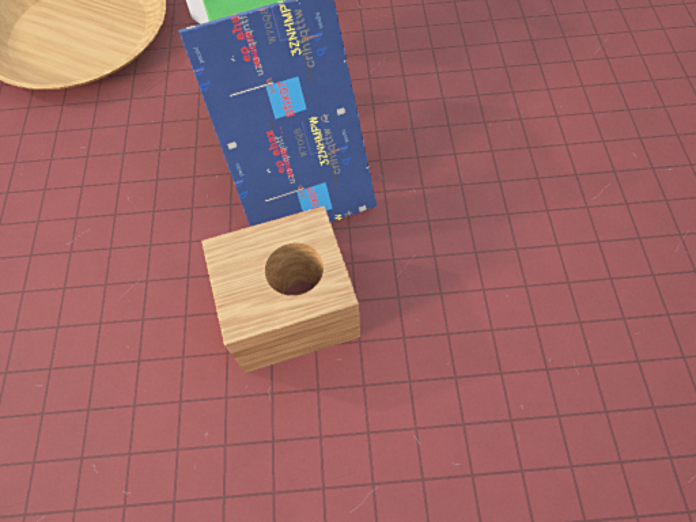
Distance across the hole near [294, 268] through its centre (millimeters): 34
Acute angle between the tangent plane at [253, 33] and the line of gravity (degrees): 30
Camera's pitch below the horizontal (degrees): 63
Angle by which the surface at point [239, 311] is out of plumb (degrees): 90
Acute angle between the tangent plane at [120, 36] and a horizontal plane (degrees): 0
